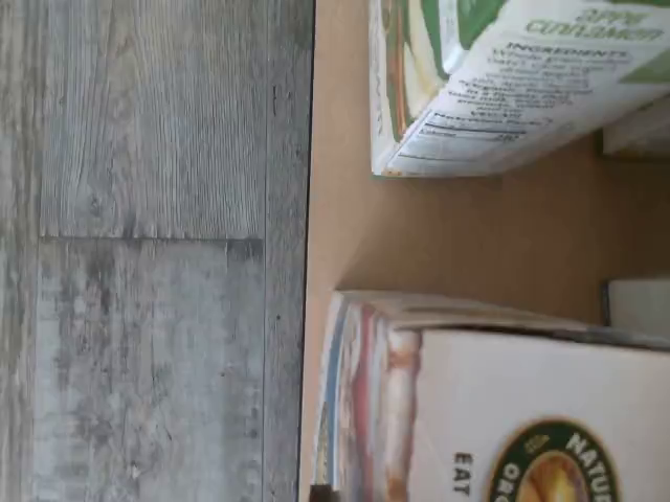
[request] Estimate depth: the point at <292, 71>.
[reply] Approx. 15.1 in
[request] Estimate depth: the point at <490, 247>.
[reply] Approx. 12.0 in
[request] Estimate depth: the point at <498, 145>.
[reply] Approx. 8.8 in
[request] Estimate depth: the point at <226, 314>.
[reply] Approx. 14.9 in
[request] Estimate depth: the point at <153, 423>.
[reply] Approx. 14.7 in
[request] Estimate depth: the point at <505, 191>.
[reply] Approx. 12.1 in
